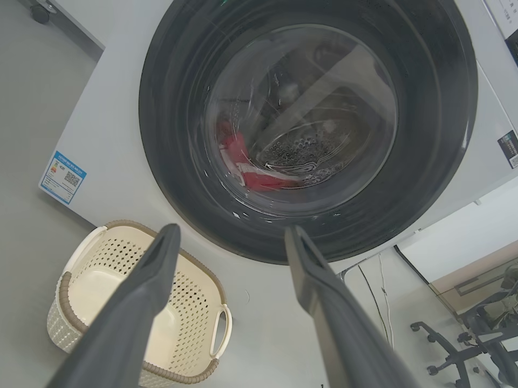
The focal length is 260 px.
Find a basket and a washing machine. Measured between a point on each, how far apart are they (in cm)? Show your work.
Basket: pixel (180, 359), depth: about 44.2 cm
Washing machine: pixel (334, 116), depth: about 40.0 cm
Gap across the image: about 46.8 cm
Depth gap = 44.2 - 40.0 = 4.2 cm
Total distance = sqrt(gap across the image^2 + depth gap^2) = sqrt(46.8^2 + 4.2^2) = 47.0 cm
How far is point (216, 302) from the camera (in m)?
0.484
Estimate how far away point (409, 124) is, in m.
0.341
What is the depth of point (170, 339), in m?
0.498
